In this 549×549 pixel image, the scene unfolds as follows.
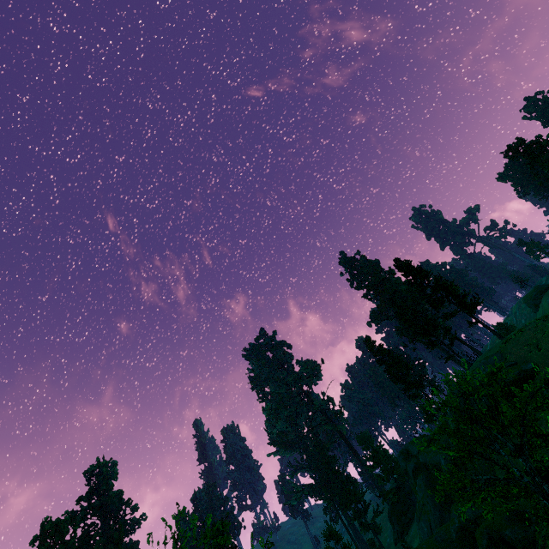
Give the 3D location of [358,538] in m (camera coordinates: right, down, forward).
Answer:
(20.07, 63.30, 65.88)

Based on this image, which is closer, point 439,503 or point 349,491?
point 439,503

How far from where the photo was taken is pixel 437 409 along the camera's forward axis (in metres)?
50.8

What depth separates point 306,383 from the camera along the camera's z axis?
259 feet

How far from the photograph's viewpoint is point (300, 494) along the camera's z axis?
72.7 m

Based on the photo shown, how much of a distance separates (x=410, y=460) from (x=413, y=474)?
2240 mm

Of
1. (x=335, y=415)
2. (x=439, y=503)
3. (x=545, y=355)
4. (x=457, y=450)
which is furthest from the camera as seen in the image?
(x=335, y=415)

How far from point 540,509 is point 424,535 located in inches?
709

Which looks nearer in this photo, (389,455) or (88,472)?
(389,455)

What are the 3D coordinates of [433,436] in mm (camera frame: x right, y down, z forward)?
(8170, 8302, 14094)

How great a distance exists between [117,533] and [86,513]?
10.6m

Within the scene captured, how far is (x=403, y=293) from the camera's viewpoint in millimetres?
59281

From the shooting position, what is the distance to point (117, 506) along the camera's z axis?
233 feet

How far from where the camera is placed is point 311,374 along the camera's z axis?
76438 millimetres

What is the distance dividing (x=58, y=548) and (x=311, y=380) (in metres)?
64.2

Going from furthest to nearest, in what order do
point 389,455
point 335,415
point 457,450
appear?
point 335,415 > point 389,455 > point 457,450

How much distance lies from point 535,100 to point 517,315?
59.6 m

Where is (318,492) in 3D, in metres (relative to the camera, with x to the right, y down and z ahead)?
(11.11, 54.93, 69.06)

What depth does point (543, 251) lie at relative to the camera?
73125mm

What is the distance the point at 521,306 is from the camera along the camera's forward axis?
71750 millimetres

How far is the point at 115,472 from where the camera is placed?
76.9 metres

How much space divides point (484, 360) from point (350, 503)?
1985 inches

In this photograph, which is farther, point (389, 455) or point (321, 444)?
point (321, 444)
